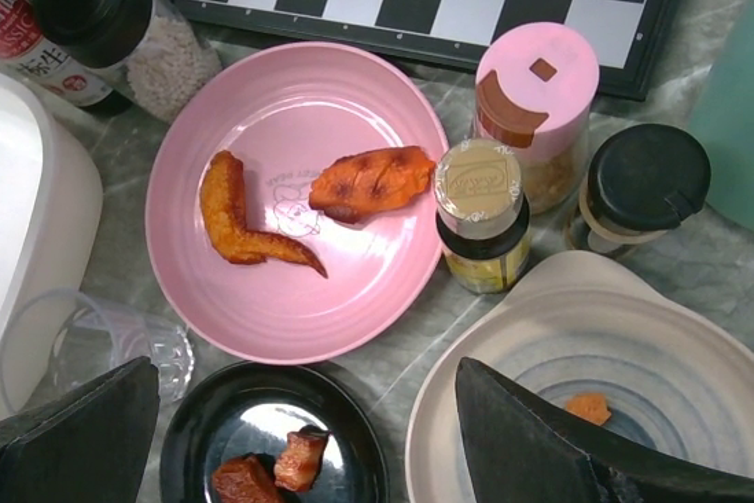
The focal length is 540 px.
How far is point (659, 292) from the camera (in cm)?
28.7
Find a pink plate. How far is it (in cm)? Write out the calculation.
Position in the image: (297, 106)
Endpoints: (284, 363), (305, 43)
Apparent span = sqrt((305 - 284)^2 + (363 - 43)^2) = 321 px
Physical span: about 19.7 cm
Depth = focal length * physical span / apparent span = 540 * 19.7 / 321 = 33.1 cm
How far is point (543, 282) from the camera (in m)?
0.280
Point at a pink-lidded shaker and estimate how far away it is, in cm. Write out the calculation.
Position in the image: (539, 72)
Endpoints: (477, 109), (588, 124)
Apparent span = sqrt((588 - 477)^2 + (124 - 109)^2) = 112 px
Physical span: about 4.6 cm
Depth = focal length * physical span / apparent span = 540 * 4.6 / 112 = 22.2 cm
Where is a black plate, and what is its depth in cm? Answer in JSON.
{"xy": [242, 411], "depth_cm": 34.7}
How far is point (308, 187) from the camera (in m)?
0.349
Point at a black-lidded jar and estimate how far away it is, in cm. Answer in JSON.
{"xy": [648, 180], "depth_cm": 19.9}
